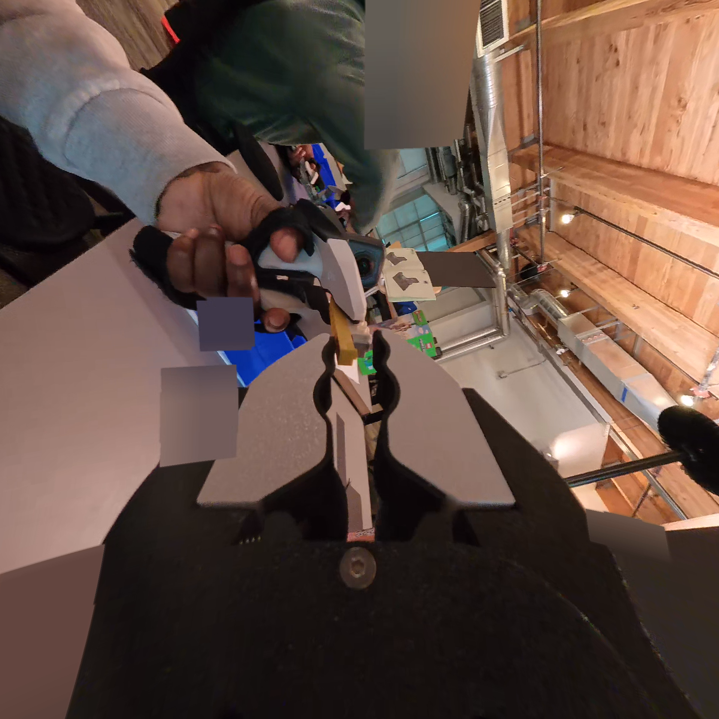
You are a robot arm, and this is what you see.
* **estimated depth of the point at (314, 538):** 400 mm
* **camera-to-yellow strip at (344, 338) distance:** 141 mm
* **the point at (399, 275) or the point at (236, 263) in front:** The point at (236, 263)
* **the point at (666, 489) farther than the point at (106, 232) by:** 3390 mm
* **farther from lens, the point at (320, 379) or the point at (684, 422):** The point at (684, 422)
